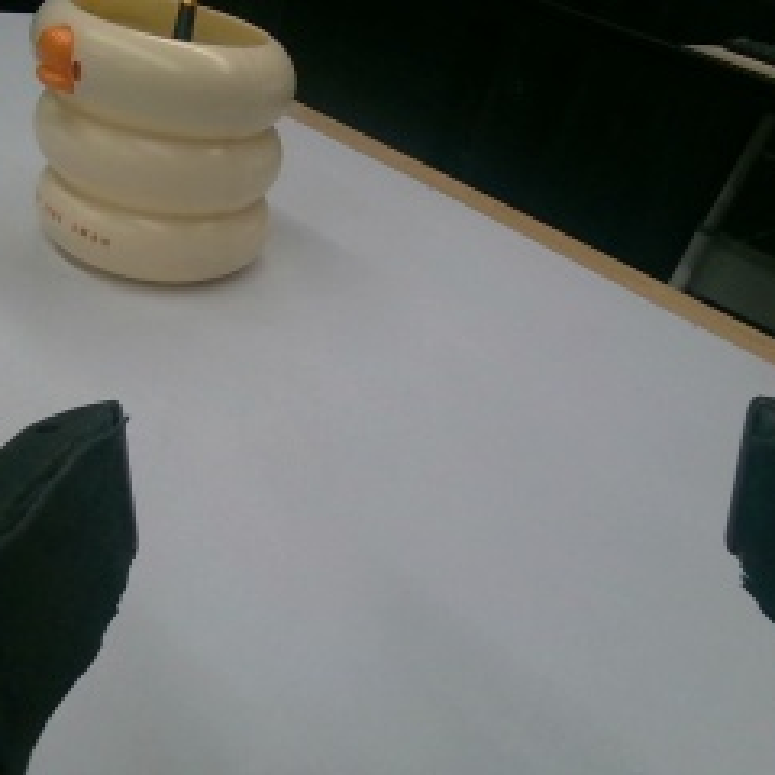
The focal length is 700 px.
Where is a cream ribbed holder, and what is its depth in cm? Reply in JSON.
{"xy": [159, 111], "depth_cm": 25.8}
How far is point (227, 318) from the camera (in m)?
0.301
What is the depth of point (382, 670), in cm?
18.4
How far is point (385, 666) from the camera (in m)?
0.185
